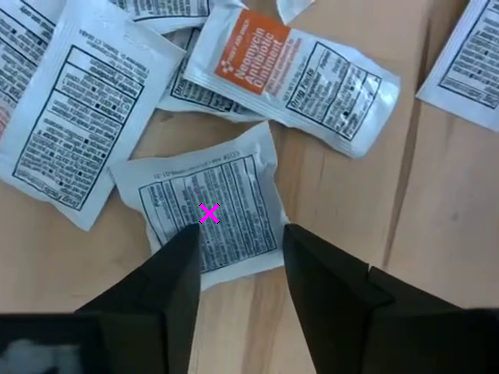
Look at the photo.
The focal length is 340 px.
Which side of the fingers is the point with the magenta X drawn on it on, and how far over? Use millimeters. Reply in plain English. Compared with the fingertips, the point with the magenta X drawn on it sits off to the side by 13 mm to the left.
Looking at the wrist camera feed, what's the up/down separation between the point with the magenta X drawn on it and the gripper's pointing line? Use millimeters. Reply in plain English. Seen from the wrist camera, the point with the magenta X drawn on it sits off the gripper axis vertically, at 11 mm up.
